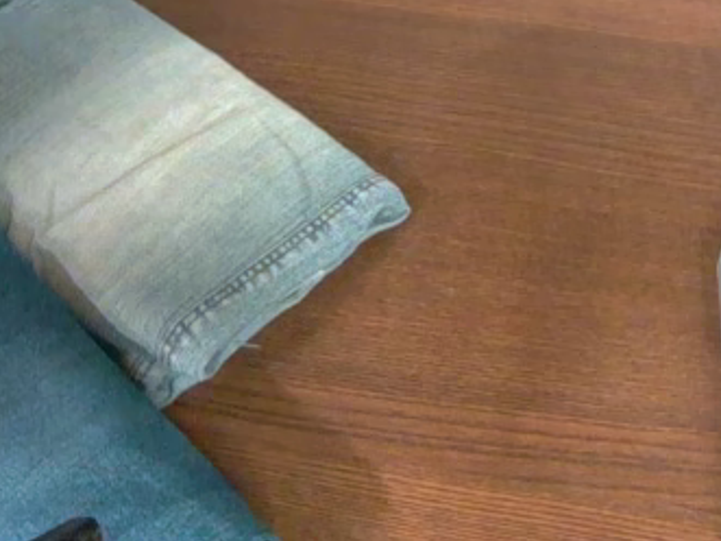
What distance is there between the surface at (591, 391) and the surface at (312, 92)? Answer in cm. 23.5 centimeters
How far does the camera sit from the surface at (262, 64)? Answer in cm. 44.1 centimeters
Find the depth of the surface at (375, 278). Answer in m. 0.361 meters
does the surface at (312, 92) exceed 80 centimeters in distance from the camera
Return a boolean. False
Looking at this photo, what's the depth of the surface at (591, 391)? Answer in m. 0.317 meters
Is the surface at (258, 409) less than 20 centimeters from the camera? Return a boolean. False
